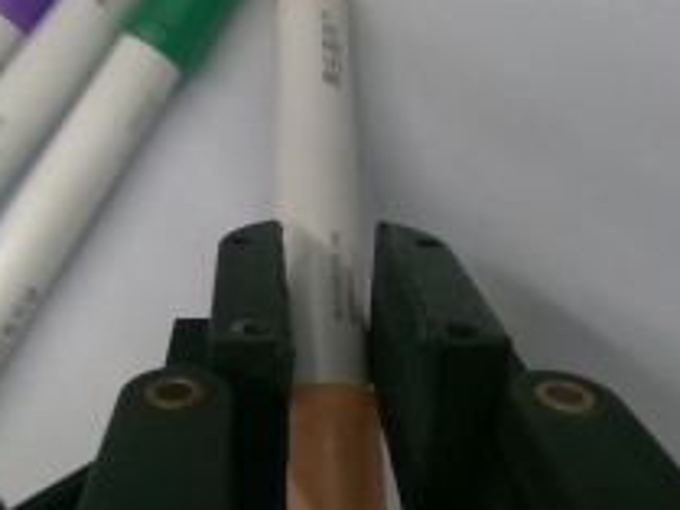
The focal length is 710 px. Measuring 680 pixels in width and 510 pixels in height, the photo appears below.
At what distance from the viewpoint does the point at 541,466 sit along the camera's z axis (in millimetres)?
64

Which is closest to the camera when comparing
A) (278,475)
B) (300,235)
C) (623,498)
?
(623,498)

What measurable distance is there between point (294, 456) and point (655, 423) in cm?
8.1

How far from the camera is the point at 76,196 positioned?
13.9 centimetres

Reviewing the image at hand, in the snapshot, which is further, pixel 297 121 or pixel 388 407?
pixel 297 121

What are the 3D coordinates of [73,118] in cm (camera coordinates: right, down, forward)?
(-5.5, -2.8, 13.9)

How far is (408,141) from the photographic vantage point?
15.0 cm

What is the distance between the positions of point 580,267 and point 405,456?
76 millimetres

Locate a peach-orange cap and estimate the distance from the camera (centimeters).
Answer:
[336, 485], 8.9 centimeters

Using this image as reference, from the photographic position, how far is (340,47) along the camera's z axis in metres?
0.139

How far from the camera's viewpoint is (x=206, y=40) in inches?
5.95

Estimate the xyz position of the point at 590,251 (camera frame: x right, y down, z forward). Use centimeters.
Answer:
(4.9, -0.1, 14.5)

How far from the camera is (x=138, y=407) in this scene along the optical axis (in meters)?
0.065

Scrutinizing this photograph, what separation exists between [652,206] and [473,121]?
1.51 inches

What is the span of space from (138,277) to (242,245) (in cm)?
6.0

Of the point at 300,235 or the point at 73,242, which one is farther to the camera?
the point at 73,242

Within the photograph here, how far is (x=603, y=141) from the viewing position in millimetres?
149

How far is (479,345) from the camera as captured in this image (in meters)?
0.075
